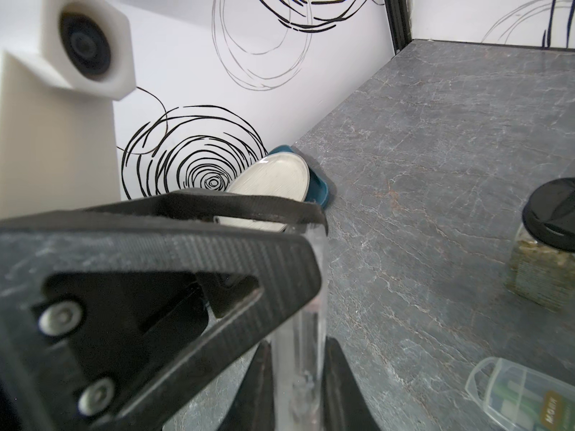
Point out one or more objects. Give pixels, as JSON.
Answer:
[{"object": "clear plastic compass case", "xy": [300, 359]}]

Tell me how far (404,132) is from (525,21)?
0.239m

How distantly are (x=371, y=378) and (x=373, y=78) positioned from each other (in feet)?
1.659

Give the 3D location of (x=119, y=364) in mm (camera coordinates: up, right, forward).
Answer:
(-39, -46, 69)

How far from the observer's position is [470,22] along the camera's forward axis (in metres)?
0.421

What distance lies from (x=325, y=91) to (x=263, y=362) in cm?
58.1

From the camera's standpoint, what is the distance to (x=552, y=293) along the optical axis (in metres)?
0.168

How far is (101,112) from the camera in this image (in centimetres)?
10.6

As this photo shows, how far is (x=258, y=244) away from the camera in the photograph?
6.1 cm

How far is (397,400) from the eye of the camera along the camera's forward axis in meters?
0.209

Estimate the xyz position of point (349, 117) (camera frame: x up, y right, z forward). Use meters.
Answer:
(0.181, 0.123, 0.471)

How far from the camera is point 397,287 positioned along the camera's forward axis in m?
0.258

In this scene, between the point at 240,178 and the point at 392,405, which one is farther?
the point at 240,178

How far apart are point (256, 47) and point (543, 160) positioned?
0.475 metres

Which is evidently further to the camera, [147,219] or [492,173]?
[492,173]

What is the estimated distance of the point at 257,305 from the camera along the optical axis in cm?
6.3

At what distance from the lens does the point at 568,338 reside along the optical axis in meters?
0.175
